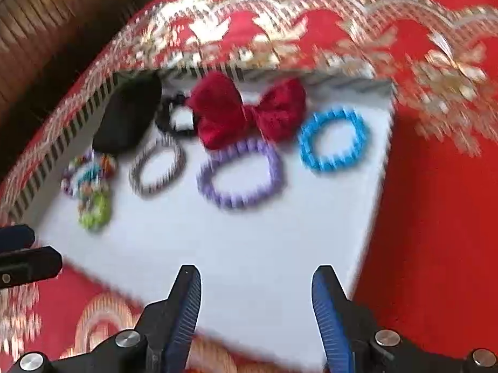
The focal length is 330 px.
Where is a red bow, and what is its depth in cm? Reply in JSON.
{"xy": [222, 119], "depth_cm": 28.9}
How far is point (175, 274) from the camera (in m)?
0.240
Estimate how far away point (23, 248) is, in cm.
19.8
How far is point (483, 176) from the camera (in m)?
0.216
